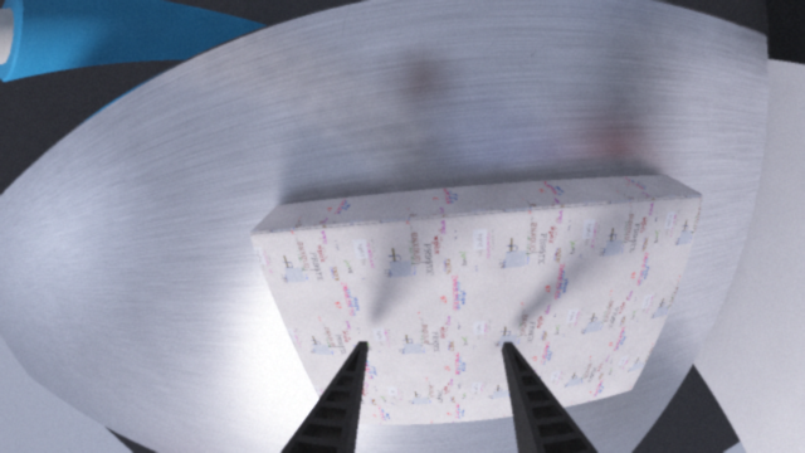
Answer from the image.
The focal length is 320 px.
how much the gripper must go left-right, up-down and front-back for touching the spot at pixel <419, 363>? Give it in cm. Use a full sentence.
The fingertips will meet the spot at pixel <419, 363> after a gripper-frame move of 0.7 centimetres left, 2.2 centimetres down and 0.7 centimetres forward.
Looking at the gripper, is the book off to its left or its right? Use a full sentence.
To reach the book, the hand has to go right.
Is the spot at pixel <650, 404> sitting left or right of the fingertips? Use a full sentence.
With the gripper as reference, the spot at pixel <650, 404> sits to the right.
